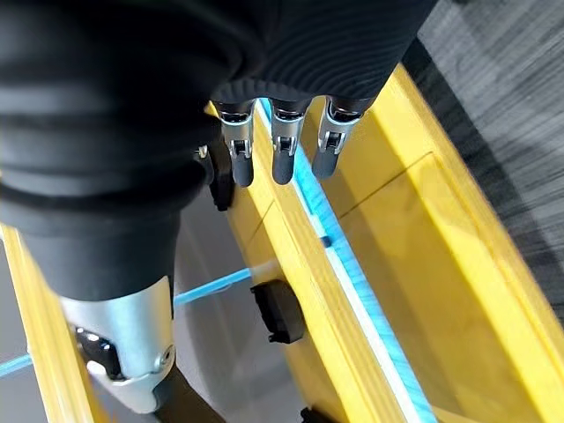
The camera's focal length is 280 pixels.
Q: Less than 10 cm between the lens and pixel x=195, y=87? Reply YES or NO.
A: YES
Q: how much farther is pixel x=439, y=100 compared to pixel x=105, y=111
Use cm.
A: 61.8 cm
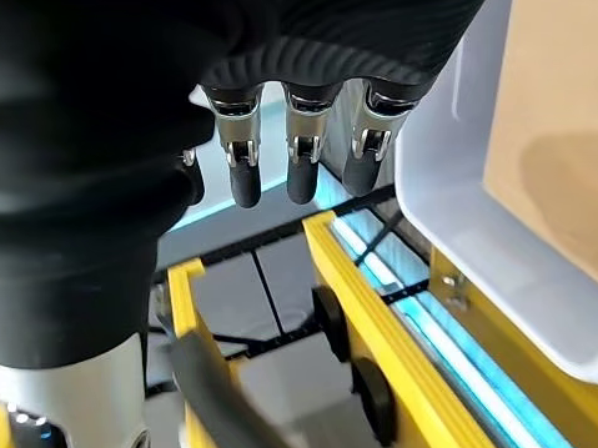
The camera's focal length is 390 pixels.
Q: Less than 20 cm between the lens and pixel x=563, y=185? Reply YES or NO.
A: NO
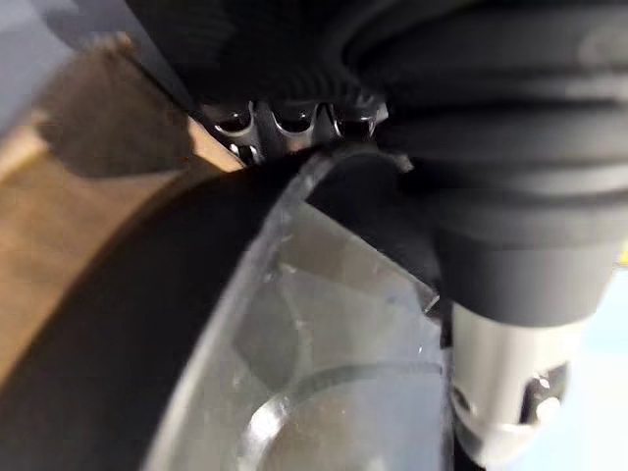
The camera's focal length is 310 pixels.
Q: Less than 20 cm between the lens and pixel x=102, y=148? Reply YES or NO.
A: YES
